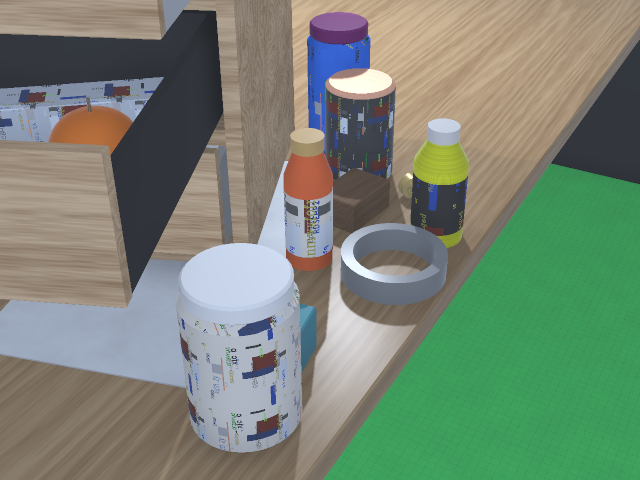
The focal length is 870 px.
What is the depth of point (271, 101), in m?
0.884
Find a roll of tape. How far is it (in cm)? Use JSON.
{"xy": [387, 284], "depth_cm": 76.2}
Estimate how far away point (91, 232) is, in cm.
51.1
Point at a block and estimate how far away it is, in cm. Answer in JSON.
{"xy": [358, 199], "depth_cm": 86.2}
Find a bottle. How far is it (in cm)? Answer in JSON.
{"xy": [440, 182], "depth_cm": 80.7}
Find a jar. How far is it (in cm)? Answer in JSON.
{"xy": [241, 346], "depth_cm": 56.7}
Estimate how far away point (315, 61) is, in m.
0.950
